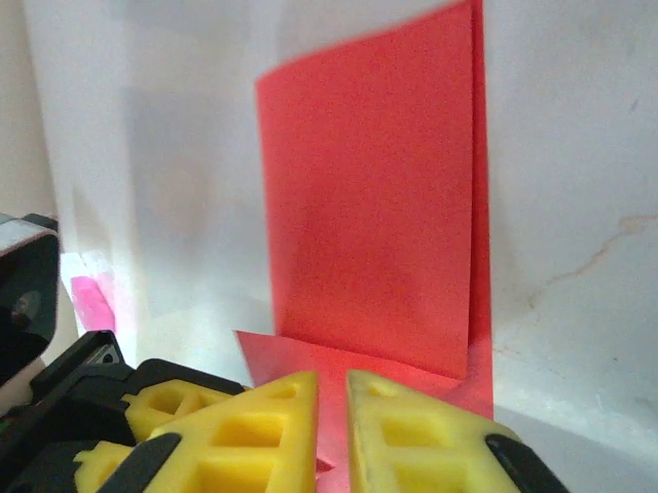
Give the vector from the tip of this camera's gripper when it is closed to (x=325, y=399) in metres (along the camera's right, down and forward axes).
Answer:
(-0.002, 0.032, 0.078)

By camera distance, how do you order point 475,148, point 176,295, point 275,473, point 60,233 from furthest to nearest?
point 60,233
point 176,295
point 475,148
point 275,473

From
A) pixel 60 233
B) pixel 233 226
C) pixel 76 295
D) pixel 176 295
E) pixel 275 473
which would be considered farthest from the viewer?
pixel 60 233

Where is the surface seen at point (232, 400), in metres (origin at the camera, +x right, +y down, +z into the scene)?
(-0.018, 0.029, 0.075)

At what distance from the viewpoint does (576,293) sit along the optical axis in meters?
0.095

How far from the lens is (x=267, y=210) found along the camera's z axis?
0.609 ft

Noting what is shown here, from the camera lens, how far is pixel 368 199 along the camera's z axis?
139 millimetres

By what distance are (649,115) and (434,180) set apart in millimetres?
51

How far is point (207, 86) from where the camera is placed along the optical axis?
21.1 centimetres

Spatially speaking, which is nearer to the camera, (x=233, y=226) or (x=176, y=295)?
(x=233, y=226)

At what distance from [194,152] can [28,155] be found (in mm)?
530

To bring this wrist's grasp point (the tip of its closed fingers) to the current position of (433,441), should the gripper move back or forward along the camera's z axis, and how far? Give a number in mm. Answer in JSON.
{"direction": "back", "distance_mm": 23}

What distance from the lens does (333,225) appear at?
0.154m

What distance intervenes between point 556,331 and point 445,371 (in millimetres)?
38

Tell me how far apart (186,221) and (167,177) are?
38mm

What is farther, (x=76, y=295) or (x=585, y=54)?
(x=76, y=295)

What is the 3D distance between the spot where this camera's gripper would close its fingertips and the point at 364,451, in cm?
3.3

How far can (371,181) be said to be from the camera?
13.6 centimetres

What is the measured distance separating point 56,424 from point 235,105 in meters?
0.147

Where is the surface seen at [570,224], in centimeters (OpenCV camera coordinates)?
(5.7, -0.5, 9.4)

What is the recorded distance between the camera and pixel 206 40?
0.673ft

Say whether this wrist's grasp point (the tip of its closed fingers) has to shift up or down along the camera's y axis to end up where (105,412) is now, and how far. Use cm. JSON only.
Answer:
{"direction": "down", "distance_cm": 1.8}

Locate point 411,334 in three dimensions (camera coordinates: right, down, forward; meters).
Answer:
(0.028, 0.029, 0.133)

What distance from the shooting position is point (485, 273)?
0.111 meters

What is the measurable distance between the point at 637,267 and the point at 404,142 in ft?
0.224

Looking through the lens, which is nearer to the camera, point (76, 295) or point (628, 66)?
point (628, 66)

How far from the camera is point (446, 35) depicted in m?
0.109
